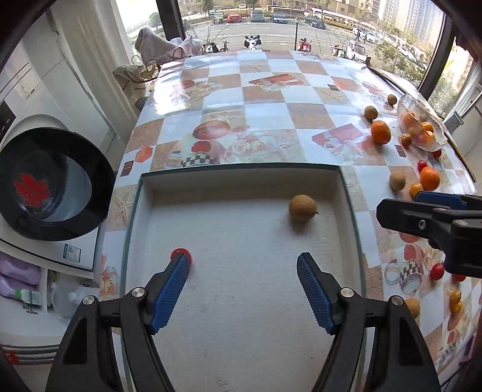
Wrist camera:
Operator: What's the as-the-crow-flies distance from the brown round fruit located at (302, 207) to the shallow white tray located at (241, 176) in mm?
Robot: 67mm
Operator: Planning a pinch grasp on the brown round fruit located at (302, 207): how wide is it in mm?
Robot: 28mm
